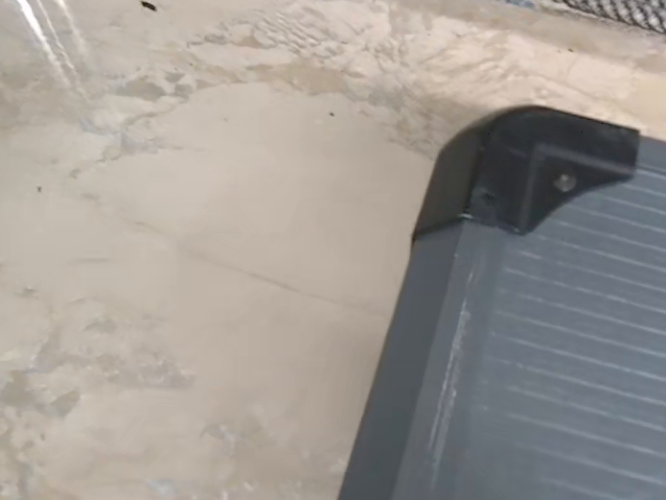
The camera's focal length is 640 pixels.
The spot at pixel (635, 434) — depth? Its depth is about 0.099 m.
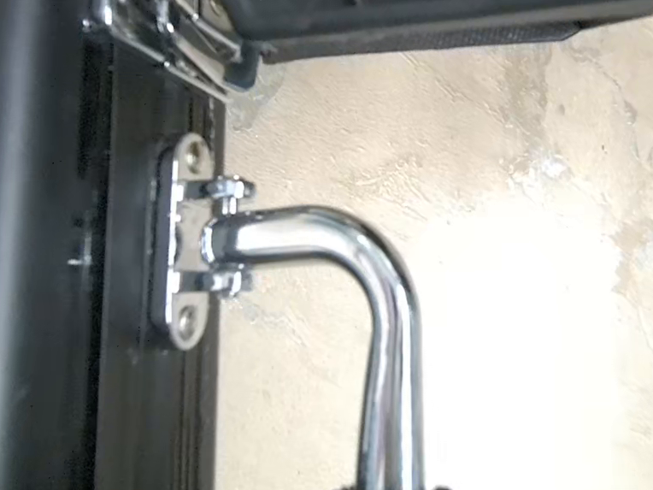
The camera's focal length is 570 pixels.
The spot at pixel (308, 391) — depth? Its depth is about 0.220 m.
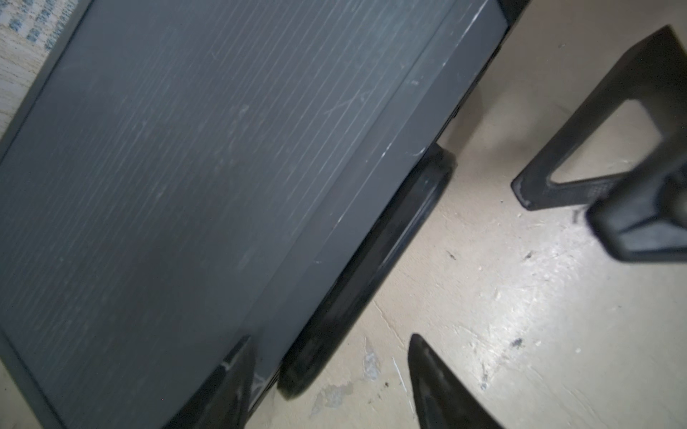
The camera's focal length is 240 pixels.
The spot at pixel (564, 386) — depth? Its depth is about 0.154 m.
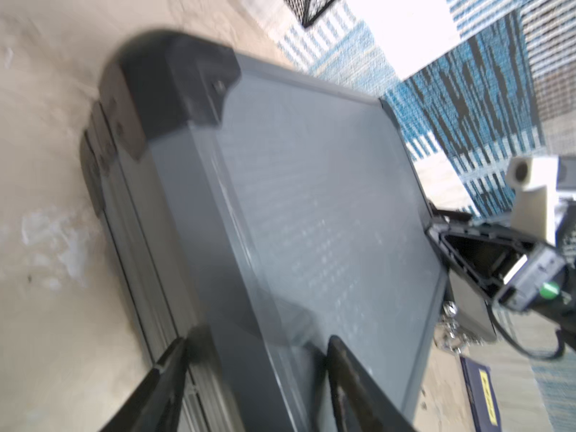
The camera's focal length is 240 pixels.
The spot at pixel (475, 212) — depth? Its depth is about 0.749 m.
